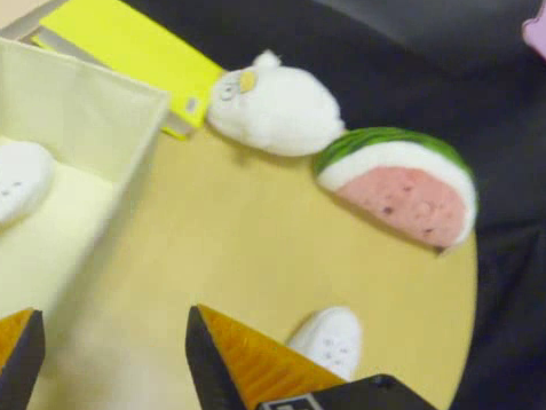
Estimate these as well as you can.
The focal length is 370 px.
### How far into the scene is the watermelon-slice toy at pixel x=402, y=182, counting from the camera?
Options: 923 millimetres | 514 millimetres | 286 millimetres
514 millimetres

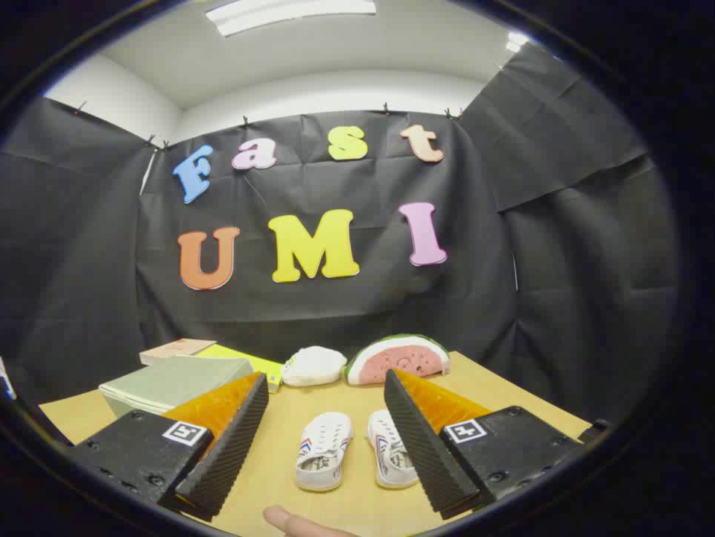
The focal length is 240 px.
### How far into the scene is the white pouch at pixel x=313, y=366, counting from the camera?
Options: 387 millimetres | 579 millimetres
579 millimetres

